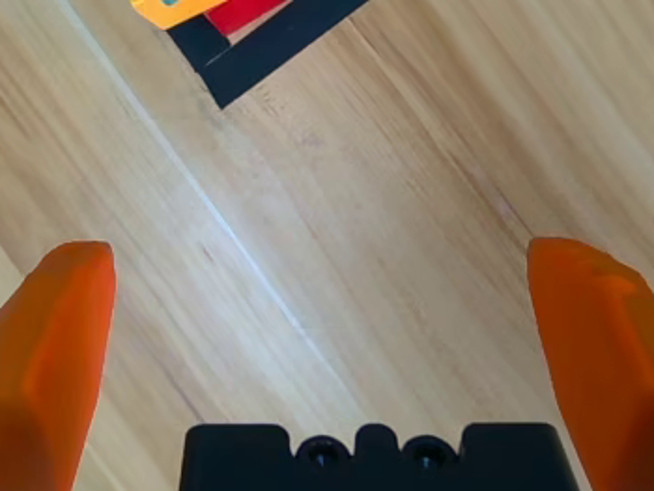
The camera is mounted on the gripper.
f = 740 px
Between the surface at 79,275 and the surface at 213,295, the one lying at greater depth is the surface at 213,295.
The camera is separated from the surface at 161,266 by 12.7 inches.
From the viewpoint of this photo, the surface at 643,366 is 4.3 inches away.
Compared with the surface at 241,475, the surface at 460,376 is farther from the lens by 9.6 inches.
